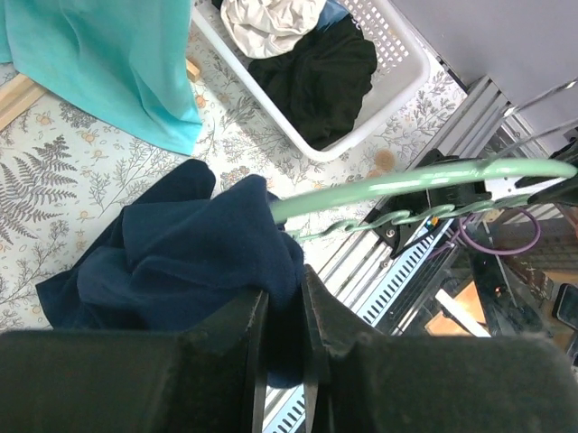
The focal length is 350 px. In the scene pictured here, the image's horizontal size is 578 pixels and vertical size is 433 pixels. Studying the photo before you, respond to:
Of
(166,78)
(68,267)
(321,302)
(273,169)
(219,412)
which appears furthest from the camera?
(273,169)

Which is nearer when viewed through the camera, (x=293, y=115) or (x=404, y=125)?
(x=293, y=115)

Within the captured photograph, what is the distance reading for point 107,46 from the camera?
1.468 feet

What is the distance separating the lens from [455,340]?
0.03m

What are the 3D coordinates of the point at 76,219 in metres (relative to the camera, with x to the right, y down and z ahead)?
(-0.294, -0.002, 0.476)

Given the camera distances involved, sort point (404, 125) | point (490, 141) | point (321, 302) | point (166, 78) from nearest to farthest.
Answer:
point (321, 302) → point (166, 78) → point (404, 125) → point (490, 141)

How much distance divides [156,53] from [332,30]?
32.1 centimetres

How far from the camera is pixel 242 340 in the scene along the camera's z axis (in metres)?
0.07

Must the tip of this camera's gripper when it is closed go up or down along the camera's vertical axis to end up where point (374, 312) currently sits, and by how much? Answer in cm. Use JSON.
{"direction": "down", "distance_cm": 13.2}

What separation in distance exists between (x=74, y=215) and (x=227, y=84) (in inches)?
11.67

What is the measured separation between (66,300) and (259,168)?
314 millimetres

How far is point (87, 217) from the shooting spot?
0.48 m

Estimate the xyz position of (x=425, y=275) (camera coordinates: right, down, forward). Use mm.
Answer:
(235, 95, 612)

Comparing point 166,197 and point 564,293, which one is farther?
point 564,293

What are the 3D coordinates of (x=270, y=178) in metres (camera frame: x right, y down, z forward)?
(-0.033, -0.068, 0.557)

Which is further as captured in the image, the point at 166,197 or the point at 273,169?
the point at 273,169

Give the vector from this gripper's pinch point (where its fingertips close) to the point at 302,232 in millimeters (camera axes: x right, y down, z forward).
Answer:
(22, -1, 413)

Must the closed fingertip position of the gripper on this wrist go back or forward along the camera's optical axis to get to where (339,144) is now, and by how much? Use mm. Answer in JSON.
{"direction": "forward", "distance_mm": 331}

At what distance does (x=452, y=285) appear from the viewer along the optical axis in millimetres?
629

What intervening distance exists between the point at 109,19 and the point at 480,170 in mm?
424

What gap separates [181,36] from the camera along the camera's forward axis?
28.9 cm

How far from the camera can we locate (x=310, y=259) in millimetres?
561

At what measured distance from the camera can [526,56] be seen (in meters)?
0.63

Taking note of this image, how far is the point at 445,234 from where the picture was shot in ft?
2.08

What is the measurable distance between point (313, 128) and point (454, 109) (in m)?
0.36

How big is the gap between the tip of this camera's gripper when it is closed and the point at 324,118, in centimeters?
36.9

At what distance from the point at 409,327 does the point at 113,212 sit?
0.50m
